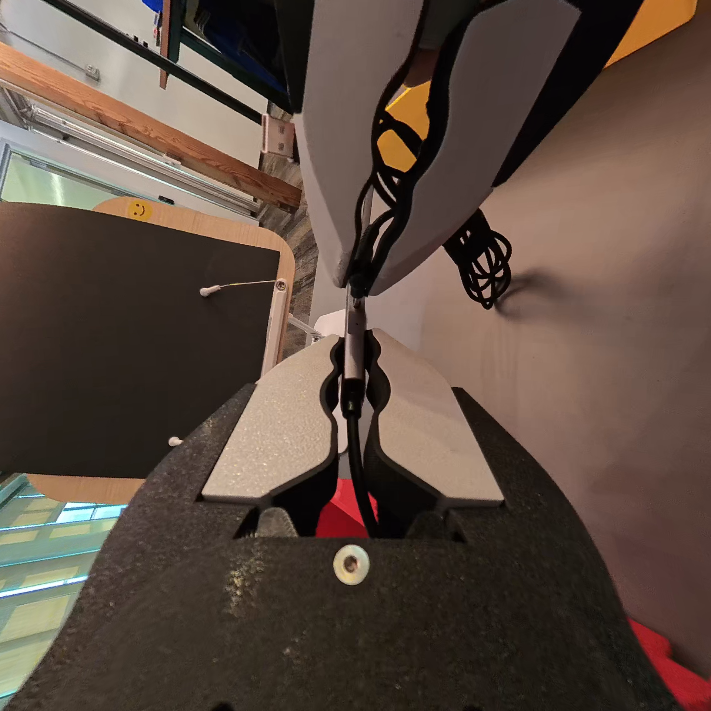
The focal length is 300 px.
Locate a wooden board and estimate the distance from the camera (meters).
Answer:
[116, 346], 0.335 meters

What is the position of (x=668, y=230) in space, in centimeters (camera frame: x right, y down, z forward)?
(20.0, -7.9, 19.0)

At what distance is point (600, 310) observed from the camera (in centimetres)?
21.3

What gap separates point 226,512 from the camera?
0.060 metres

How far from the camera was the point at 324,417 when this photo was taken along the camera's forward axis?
82 mm

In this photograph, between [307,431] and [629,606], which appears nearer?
[307,431]

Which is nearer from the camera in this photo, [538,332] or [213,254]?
[538,332]

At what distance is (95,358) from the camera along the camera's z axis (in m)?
0.331

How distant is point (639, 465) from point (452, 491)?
0.197 meters

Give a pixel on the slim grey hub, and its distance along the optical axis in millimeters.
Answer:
(354, 357), 110 millimeters

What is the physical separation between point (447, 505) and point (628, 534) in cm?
20.5

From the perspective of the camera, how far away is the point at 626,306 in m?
0.201

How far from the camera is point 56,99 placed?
2017 mm

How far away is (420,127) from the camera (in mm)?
312

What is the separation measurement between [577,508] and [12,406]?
20.91 inches

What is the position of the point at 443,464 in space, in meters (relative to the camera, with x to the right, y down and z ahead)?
(0.021, 0.026, 0.070)

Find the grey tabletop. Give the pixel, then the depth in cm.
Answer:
[577, 384], 21.7 cm

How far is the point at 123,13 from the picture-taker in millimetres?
3779

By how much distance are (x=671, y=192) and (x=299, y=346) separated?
2354mm

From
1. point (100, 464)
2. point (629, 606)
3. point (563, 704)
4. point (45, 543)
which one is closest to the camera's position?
point (563, 704)
